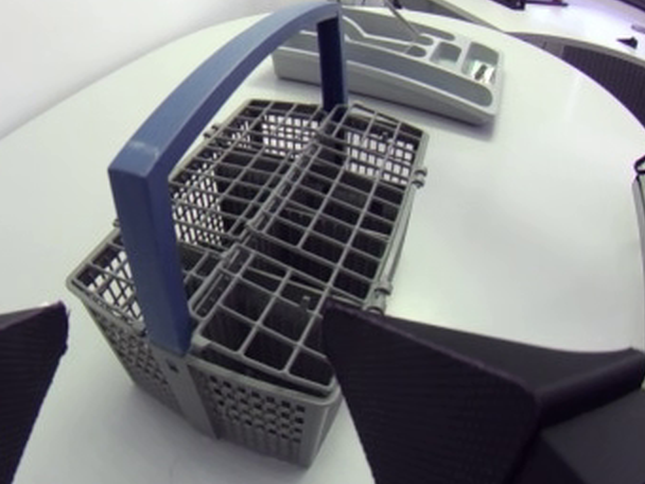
Between the spot at 195,263 and the spot at 468,443, the nearer to the camera turns out to be the spot at 468,443.
The depth of the spot at 271,346 is 18.0 cm.
In camera coordinates, the spot at 513,222 has a depth of 41.9 cm.
The spot at 89,346 appears at a camera distance of 29.5 cm.
The spot at 526,0 is at a depth of 117.2 cm.
